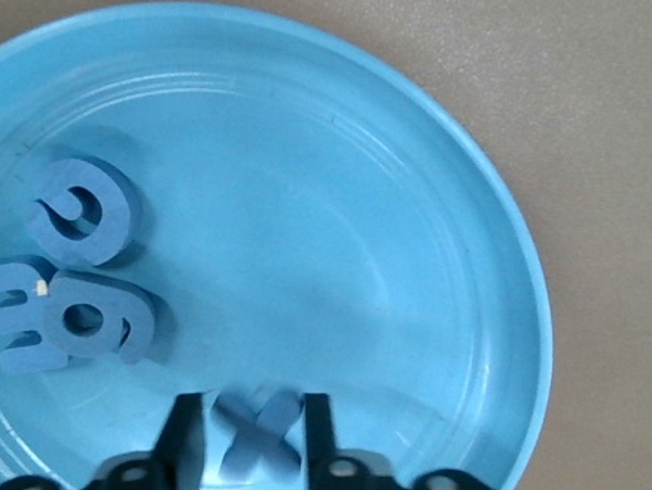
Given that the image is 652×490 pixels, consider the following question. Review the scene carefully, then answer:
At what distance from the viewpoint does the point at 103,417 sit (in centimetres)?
18.6

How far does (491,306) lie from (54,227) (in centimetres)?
12.7

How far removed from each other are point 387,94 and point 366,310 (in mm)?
66

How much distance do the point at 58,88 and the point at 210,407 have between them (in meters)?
0.106

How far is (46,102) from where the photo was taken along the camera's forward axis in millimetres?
149

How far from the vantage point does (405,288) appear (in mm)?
174

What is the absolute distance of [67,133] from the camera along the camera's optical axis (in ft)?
0.514

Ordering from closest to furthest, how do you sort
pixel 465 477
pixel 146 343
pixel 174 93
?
pixel 465 477 < pixel 174 93 < pixel 146 343

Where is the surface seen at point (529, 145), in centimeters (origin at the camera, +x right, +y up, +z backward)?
(5.8, 2.8, -16.6)

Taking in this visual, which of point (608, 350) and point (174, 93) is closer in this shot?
point (174, 93)

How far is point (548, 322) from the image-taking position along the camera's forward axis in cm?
15.4

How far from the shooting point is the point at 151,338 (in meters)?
0.174

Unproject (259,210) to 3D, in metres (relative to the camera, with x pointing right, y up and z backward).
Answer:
(-0.020, 0.010, -0.168)

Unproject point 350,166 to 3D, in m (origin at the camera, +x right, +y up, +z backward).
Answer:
(0.007, 0.022, -0.162)

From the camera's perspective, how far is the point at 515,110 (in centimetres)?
16.3

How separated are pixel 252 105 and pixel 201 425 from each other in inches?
3.41

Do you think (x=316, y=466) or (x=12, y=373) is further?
(x=12, y=373)

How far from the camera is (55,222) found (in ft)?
0.534

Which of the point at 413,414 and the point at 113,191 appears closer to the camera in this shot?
the point at 113,191

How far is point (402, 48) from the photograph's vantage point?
15.8 centimetres

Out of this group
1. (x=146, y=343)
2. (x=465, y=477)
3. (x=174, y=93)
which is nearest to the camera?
(x=465, y=477)

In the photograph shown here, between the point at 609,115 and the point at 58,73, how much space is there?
15.0cm

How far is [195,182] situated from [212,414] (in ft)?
0.241
